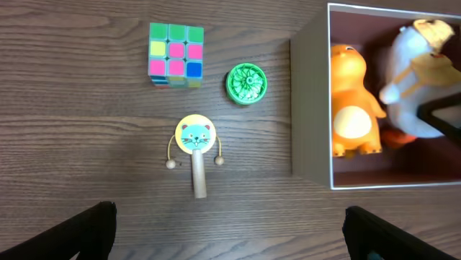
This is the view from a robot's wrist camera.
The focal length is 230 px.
Prompt: Euclidean distance to the gripper's fingertips: which is larger, that of the colourful puzzle cube at x=175, y=71 or that of the orange toy at x=356, y=108? Name the object.
Response: the orange toy

Prompt: The colourful puzzle cube at x=175, y=71 is the destination. Which way should the green round toy at x=247, y=79 be pushed: left or right?
Response: left

